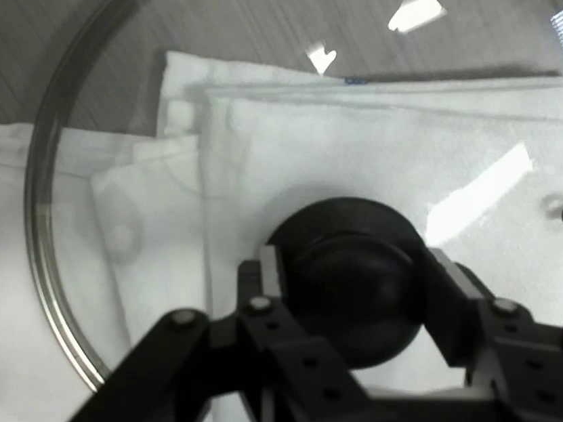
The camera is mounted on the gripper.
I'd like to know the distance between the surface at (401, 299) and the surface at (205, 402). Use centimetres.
About 6.7 cm apart.
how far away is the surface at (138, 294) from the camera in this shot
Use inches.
Maybe 8.3 in.
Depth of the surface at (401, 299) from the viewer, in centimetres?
Around 15.1 cm.
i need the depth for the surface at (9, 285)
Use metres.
Roughly 0.217 m from the viewpoint.
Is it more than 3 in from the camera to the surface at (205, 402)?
yep
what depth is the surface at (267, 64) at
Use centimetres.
19.1 cm, roughly.
